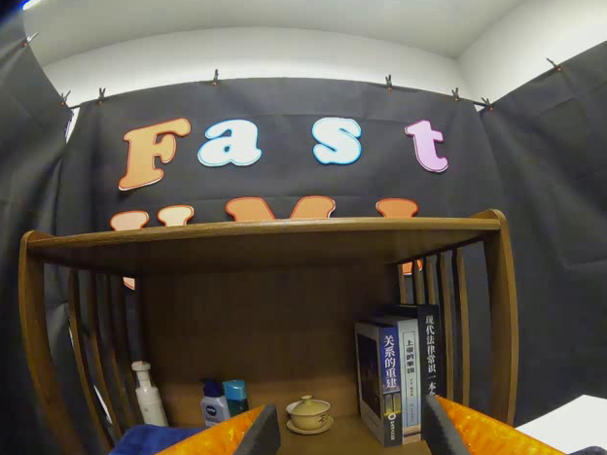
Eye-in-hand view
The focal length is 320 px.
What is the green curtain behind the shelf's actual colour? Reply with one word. Black
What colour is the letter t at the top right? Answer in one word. Pink
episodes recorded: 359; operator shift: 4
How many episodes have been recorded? 359 episodes
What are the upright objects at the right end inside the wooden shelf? They are books standing side by side.
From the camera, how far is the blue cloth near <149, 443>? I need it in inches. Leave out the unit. 13
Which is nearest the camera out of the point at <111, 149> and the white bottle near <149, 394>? white bottle near <149, 394>
